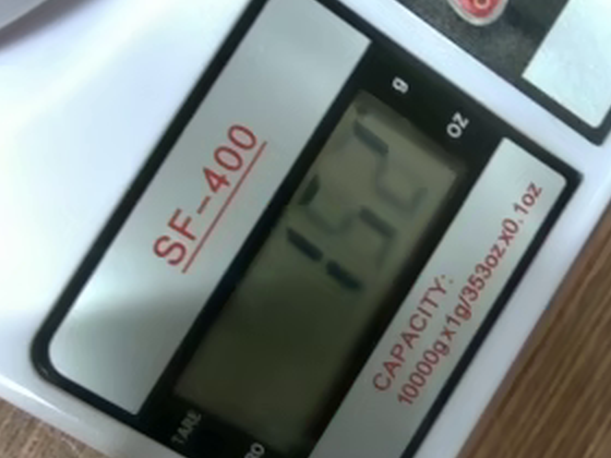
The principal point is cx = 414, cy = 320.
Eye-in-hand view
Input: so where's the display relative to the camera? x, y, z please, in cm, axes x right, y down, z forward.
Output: (-2.0, 0.6, 10.4)
